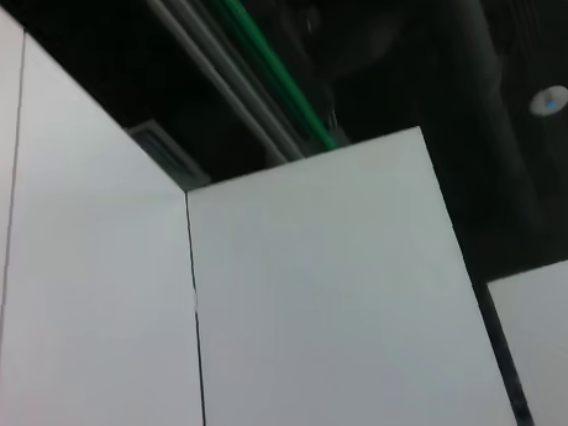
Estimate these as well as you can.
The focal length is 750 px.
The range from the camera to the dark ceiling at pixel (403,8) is 3.525 m.
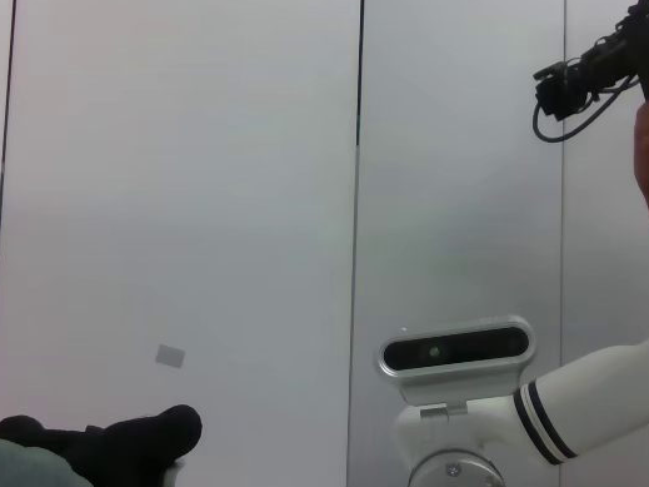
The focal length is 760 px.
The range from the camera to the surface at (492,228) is 1.504 m.
